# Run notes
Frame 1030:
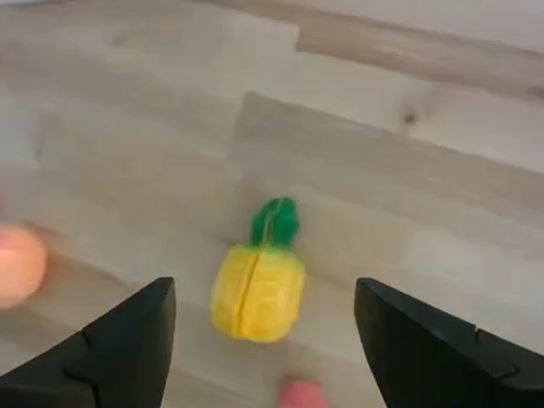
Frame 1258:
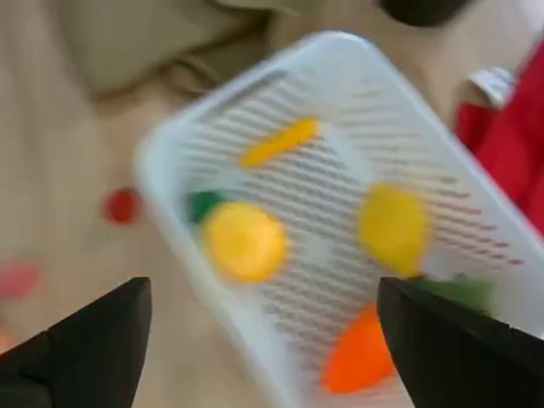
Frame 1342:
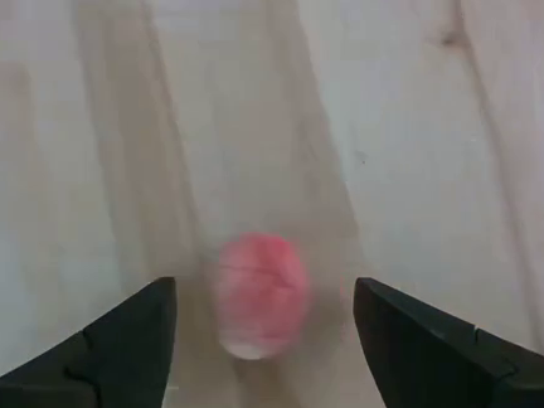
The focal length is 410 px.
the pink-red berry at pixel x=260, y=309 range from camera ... 10.1 cm
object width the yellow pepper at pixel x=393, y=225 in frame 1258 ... 4.4 cm
